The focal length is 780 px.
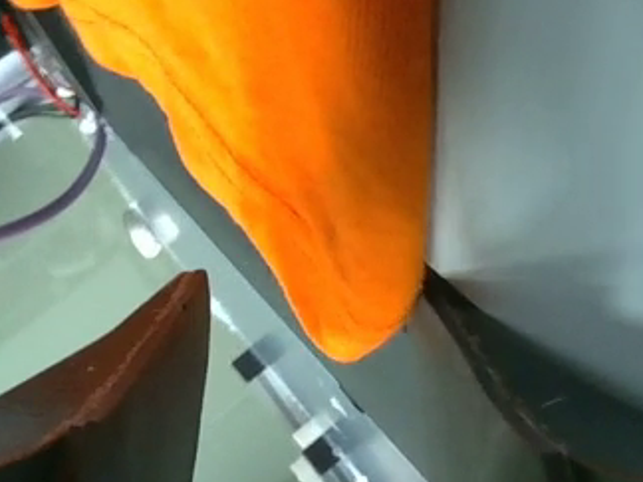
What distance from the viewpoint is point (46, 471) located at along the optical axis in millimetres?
66

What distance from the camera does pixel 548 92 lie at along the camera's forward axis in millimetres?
84

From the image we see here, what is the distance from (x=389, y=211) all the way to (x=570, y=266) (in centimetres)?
3.5

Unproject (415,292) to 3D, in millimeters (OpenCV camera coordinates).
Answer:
(18, 10, 147)

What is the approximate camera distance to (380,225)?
132mm

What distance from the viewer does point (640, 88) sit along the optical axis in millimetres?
73

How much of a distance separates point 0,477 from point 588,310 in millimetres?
80

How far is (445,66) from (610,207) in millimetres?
28

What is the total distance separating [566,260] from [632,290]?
11 millimetres

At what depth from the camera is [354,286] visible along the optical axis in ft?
0.48

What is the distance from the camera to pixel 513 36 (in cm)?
8.4

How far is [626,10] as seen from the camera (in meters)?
0.07

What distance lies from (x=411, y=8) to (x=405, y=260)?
5.5 cm

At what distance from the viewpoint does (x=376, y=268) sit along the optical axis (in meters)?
0.14

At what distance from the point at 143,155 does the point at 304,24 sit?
280 millimetres

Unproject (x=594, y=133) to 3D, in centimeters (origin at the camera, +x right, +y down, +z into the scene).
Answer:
(2.9, -1.2, 8.3)

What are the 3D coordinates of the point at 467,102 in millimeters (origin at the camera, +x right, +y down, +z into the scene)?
(19, -18, 101)

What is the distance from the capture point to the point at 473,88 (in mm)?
97
